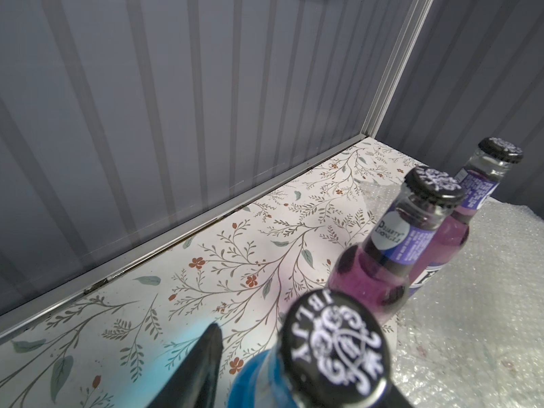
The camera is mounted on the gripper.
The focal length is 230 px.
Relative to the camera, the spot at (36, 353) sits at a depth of 21.6 centimetres.
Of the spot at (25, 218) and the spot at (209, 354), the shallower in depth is the spot at (209, 354).
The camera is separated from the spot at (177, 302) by 26.6 centimetres.
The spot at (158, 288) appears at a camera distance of 27.3 centimetres.
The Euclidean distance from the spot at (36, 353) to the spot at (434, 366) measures 40.5 centimetres.
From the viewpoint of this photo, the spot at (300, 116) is 45.5 centimetres away.
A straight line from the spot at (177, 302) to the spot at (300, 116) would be 36.8 centimetres long.
